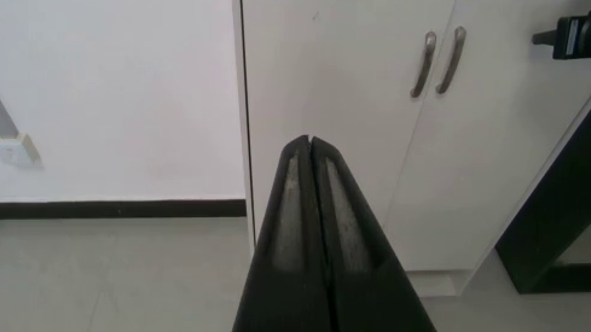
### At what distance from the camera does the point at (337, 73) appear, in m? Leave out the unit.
0.495

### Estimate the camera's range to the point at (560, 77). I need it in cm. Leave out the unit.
53.7

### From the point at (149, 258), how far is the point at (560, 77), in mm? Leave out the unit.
926

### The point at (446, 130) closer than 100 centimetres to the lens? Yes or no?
yes

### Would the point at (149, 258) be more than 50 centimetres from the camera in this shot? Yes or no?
yes

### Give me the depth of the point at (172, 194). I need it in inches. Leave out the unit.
40.6

